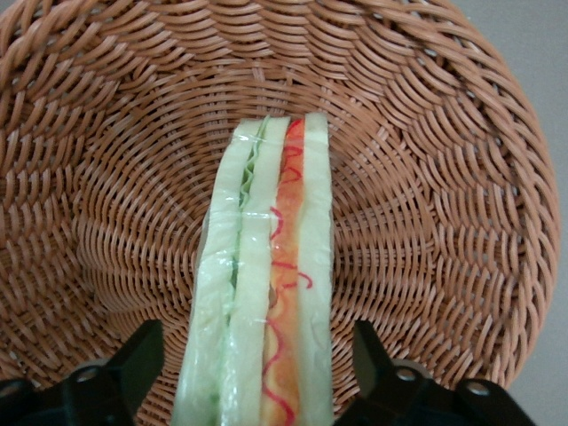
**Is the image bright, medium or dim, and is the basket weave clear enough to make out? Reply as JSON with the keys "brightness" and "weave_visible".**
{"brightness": "medium", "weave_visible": true}

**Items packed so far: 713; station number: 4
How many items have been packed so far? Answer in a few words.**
713 items

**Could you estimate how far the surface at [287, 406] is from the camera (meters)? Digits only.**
0.103

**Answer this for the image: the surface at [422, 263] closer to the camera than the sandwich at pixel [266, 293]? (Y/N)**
N.

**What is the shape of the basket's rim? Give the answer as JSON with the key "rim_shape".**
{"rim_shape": "round"}

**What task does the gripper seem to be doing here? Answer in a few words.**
Picking or placing wrapped food in a basket

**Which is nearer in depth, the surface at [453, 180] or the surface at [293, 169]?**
surface at [293, 169]

